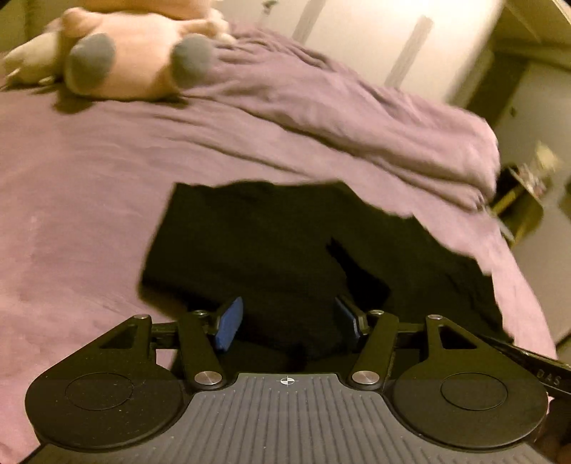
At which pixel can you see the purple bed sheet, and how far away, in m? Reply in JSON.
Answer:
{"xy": [78, 199], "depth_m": 0.215}

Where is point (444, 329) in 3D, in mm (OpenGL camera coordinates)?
(58, -34, -81)

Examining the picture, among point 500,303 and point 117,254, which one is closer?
point 117,254

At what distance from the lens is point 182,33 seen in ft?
1.371

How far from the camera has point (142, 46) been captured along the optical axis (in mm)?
352

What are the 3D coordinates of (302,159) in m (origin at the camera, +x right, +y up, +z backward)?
(0.029, 0.135, -0.455)

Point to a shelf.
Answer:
(521,199)

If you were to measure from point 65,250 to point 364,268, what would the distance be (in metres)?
0.301

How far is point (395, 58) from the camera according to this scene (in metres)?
1.598

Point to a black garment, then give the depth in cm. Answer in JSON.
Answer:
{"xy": [271, 250], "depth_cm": 25.8}

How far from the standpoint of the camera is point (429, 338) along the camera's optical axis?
0.074 m

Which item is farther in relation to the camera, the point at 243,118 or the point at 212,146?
the point at 243,118

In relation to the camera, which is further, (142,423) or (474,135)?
(474,135)

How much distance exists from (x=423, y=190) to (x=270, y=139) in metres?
0.399

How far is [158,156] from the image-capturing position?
0.311 meters

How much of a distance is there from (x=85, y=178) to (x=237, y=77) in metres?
0.425

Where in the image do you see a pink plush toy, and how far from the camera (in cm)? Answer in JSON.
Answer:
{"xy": [135, 60], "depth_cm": 35.4}

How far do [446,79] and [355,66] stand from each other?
774 mm

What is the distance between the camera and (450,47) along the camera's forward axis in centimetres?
139.8

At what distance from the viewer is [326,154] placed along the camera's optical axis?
0.518 metres

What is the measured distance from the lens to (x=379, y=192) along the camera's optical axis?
479 mm
